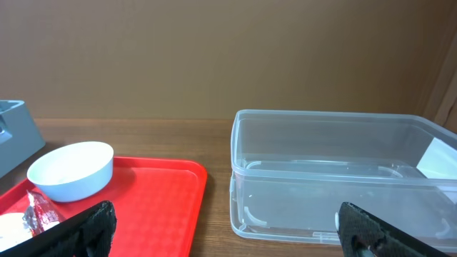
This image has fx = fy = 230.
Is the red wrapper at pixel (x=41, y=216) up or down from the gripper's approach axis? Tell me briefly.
It's down in the gripper's frame.
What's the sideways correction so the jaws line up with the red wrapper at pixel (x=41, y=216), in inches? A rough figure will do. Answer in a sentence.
For the fingers to line up with the red wrapper at pixel (x=41, y=216), the hand should shift 9 in to the left.
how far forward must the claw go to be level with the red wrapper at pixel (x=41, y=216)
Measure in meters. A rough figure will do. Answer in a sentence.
The forward offset of the red wrapper at pixel (x=41, y=216) from the gripper's fingertips along the gripper's pointing direction is 0.14 m.
